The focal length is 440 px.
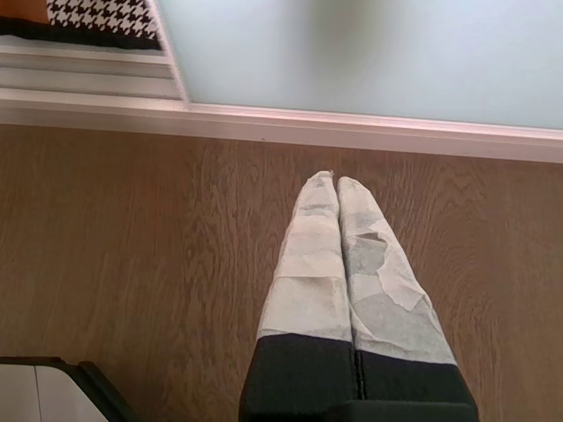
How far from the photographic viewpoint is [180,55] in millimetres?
632

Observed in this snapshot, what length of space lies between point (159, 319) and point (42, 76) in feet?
1.52

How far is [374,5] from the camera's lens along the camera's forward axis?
521mm

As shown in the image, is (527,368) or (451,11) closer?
(451,11)

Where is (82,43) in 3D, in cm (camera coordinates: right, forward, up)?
(-32.5, 73.3, 27.5)

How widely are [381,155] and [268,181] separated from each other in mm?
215

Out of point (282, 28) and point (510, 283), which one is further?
point (510, 283)

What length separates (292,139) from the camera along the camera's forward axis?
809 millimetres

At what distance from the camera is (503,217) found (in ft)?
2.57

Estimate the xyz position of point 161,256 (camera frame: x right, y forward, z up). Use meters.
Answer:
(-0.200, 0.746, -0.077)

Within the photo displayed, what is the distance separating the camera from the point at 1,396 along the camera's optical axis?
1.424ft

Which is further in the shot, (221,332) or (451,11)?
(221,332)

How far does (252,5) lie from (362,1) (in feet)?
0.43

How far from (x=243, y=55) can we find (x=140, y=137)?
295 mm

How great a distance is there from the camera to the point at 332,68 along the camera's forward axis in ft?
2.09

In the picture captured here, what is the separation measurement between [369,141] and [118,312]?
0.52 m

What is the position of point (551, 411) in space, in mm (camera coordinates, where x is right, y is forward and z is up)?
(433, 687, -321)

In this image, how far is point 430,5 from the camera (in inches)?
20.24

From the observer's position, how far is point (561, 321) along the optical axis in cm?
73.3

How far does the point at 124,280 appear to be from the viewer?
732 millimetres

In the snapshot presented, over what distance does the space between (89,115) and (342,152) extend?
455 millimetres
